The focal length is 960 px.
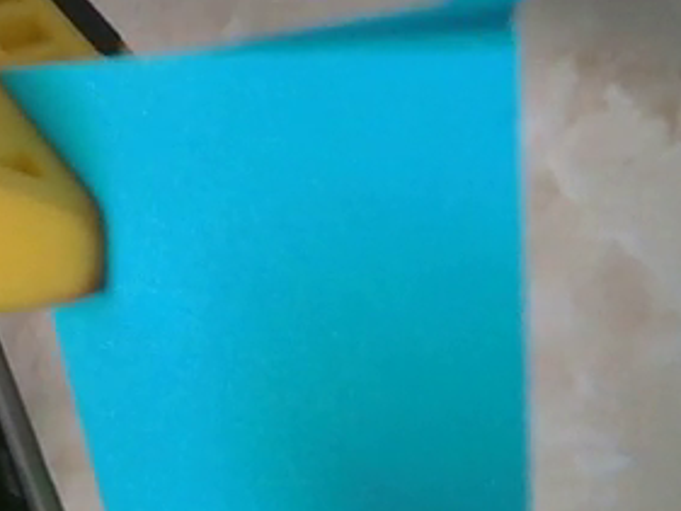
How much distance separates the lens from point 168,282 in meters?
0.109

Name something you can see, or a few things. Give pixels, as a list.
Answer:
- paper plane (342,420)

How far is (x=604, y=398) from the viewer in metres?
0.247

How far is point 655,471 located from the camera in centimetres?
23.1

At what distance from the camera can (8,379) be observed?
1.819 ft

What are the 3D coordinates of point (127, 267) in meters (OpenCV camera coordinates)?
(-0.026, 0.001, 0.116)

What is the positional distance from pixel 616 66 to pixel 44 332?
358 mm

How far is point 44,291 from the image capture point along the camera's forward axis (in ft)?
0.420

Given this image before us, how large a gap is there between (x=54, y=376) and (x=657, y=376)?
0.347 m

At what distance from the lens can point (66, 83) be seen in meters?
0.114

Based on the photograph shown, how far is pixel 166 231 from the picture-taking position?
0.105 meters

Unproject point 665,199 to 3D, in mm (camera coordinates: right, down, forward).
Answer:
(79, -14, 253)

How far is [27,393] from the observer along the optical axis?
20.44 inches

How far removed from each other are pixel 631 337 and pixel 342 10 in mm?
200
